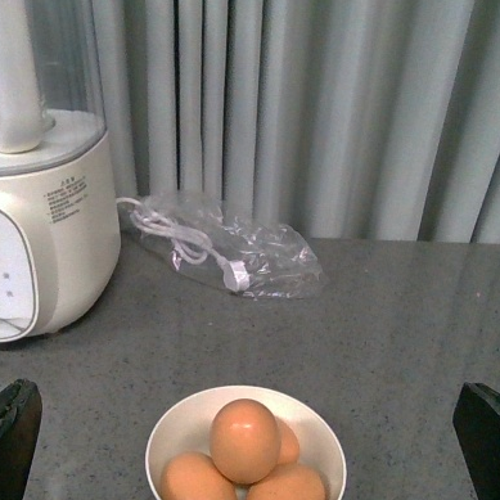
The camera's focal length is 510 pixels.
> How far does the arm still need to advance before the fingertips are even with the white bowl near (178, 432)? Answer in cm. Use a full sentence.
Counting only the direction the gripper points, the white bowl near (178, 432) is ahead of the jaw tips by 16.6 cm.
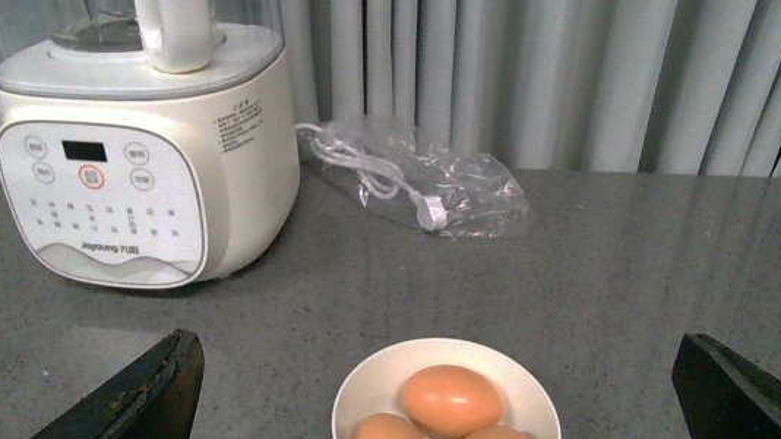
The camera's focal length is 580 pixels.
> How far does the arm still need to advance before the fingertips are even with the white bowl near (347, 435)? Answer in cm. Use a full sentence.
Counting only the direction the gripper points, the white bowl near (347, 435) is ahead of the jaw tips by 13.5 cm.
